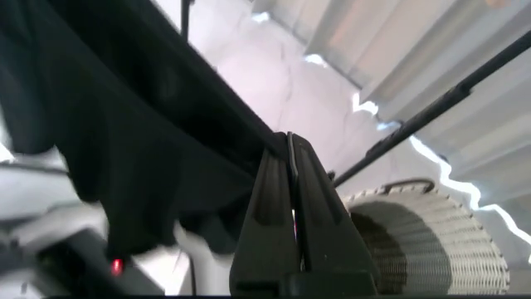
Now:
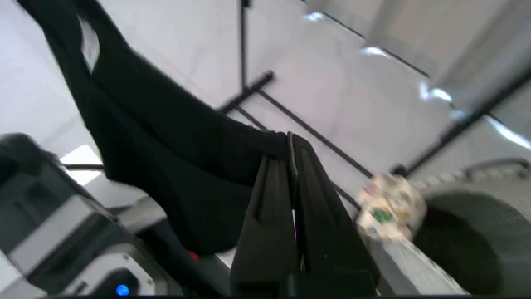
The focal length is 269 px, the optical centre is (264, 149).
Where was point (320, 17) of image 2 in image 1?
[266, 18]
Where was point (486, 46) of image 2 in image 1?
[408, 70]
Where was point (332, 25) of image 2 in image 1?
[277, 28]
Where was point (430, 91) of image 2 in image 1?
[361, 104]
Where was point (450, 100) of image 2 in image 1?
[377, 113]
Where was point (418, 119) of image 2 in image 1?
[349, 128]
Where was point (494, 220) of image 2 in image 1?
[404, 226]
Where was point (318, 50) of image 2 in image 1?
[262, 52]
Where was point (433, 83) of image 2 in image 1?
[365, 97]
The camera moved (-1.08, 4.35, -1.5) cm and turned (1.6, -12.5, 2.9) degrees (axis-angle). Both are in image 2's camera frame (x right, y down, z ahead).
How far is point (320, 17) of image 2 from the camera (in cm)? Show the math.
Same point in image 1: (266, 18)
Lens distortion: small
Corrected for the turn = (266, 18) rotated by (-1.6, 12.5, -2.9) degrees = (319, 23)
Parallax in y = 23 − 17 = 6 px, too small to triangulate
Depth ≈ 152.2 cm
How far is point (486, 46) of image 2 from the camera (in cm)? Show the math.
Same point in image 1: (408, 70)
Lens distortion: small
Corrected for the turn = (408, 70) rotated by (-1.6, 12.5, -2.9) degrees = (488, 56)
Parallax in y = 56 − 46 = 10 px
Pixels from centre = 56 − 149 = -93 px
Depth = (focal length × move down − pixels from centre × move ahead) / parallax = (269 × 4.35 − (-93) × (-1.5)) / 10 = (1170.15 − 139.5) / 10 = 1030.65 / 10 = 103.1 cm
